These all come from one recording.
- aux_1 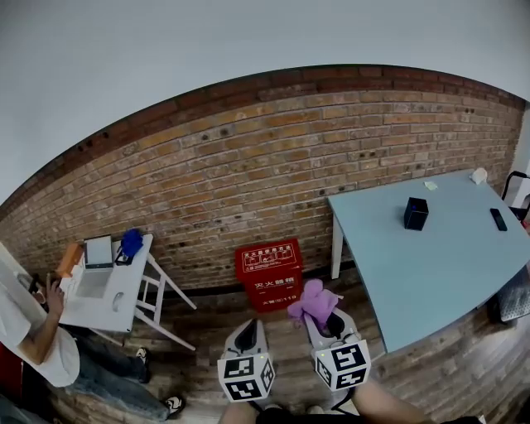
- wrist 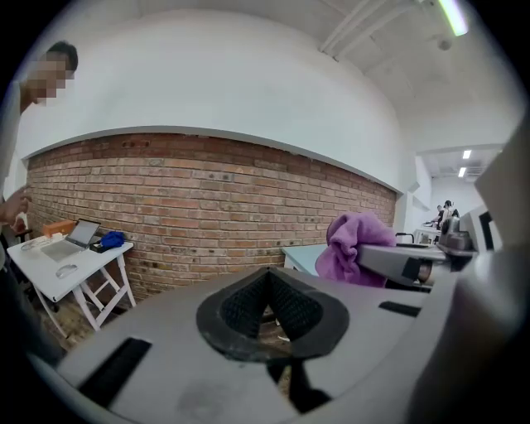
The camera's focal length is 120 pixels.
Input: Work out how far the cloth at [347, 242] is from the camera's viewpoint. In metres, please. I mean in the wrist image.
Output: 0.120
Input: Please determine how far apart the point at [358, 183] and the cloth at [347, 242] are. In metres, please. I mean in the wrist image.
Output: 1.344
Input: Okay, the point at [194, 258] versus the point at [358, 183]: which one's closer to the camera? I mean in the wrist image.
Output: point at [194, 258]
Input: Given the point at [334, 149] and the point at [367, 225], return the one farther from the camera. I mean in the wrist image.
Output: point at [334, 149]
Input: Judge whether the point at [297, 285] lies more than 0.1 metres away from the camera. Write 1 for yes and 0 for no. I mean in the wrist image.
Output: 0
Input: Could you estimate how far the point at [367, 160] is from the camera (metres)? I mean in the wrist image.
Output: 0.927
